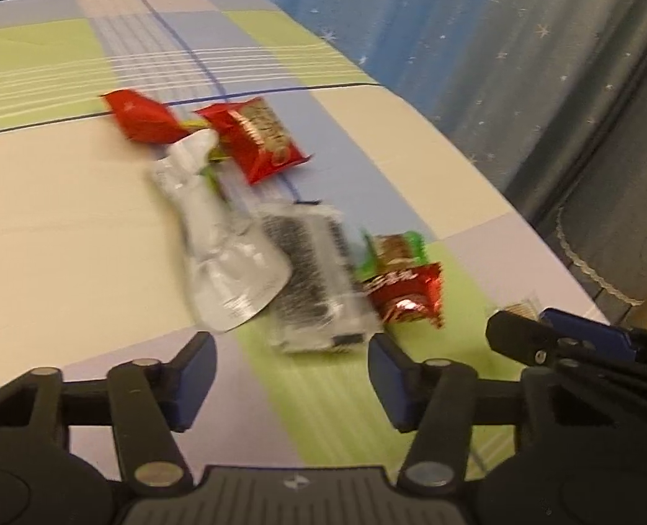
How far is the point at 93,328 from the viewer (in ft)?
0.598

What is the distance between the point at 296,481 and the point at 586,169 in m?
1.334

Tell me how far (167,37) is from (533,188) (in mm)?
1163

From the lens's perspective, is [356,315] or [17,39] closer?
[356,315]

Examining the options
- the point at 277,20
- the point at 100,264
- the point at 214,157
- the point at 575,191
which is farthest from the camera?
the point at 575,191

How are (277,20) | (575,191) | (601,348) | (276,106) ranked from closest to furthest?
(601,348)
(276,106)
(277,20)
(575,191)

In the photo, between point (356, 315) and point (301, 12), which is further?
point (301, 12)

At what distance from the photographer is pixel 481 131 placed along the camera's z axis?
1.032 m

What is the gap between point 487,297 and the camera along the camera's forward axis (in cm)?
27.0

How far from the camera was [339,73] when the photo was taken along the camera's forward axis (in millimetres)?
406

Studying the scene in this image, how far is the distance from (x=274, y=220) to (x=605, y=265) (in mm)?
1095

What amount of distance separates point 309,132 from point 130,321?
0.196m

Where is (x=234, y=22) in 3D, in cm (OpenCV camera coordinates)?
(-9.0, -24.5, 42.4)

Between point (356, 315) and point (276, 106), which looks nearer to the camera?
point (356, 315)

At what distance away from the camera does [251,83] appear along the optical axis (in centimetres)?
34.8

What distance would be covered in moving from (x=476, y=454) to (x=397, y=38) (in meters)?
0.867

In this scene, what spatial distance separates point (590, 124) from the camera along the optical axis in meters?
1.046

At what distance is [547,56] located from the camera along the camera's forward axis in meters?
0.864

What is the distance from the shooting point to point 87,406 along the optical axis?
8.7cm

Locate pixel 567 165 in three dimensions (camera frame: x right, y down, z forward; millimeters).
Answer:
(683, -256, 1146)

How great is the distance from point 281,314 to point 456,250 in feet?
0.456

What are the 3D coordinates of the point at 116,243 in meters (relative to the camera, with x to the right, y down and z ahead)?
(-0.102, -0.008, 0.214)

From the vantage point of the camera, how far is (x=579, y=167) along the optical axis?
1.153m
